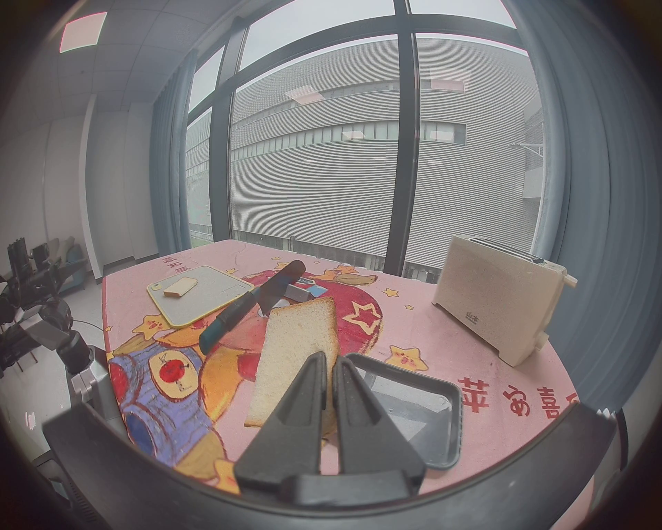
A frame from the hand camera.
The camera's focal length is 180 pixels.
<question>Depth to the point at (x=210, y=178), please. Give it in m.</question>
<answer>approx. 1.255 m</answer>
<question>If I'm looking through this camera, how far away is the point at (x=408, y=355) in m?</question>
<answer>approx. 0.236 m</answer>
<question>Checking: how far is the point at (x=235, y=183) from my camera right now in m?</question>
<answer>approx. 1.371 m</answer>
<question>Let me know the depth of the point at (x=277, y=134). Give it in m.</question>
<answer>approx. 1.031 m</answer>
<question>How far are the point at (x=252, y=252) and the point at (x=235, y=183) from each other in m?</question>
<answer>approx. 1.103 m</answer>
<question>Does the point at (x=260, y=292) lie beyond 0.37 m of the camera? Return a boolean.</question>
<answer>false</answer>
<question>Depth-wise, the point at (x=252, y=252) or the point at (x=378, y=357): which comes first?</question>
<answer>the point at (x=378, y=357)</answer>
